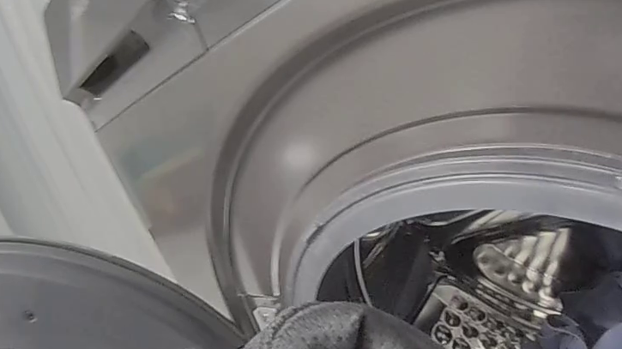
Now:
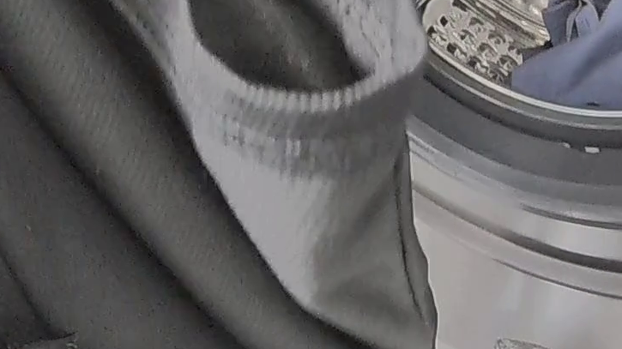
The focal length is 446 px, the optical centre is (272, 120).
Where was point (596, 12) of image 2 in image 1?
[587, 345]
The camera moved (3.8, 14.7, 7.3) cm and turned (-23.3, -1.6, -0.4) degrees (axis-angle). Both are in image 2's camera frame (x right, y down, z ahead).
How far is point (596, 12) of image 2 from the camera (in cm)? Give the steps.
Same point in image 1: (587, 345)
Lens distortion: too large to triangulate
Depth ≈ 29.7 cm
